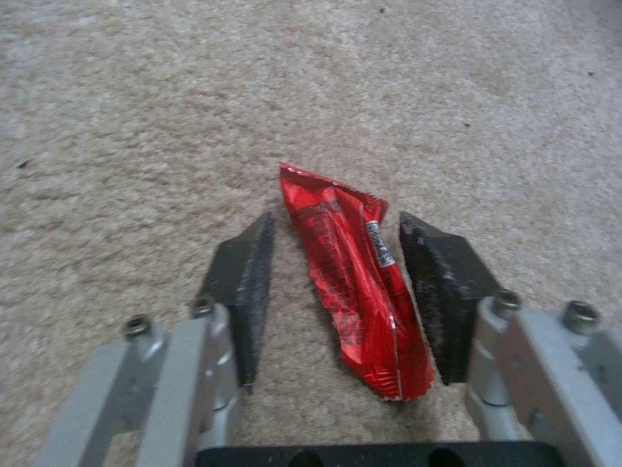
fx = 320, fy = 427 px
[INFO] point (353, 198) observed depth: 12.8 cm
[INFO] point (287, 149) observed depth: 15.6 cm
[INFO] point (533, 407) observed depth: 6.9 cm
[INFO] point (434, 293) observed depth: 10.5 cm
